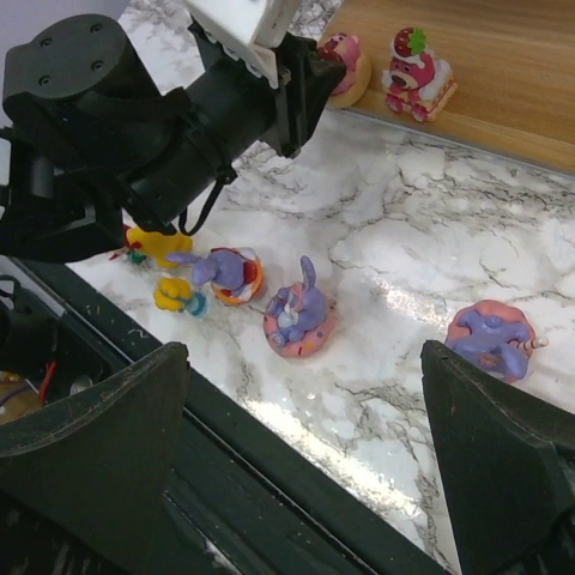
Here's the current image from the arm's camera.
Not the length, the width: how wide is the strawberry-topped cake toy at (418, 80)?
The width of the strawberry-topped cake toy at (418, 80) is 59 mm.
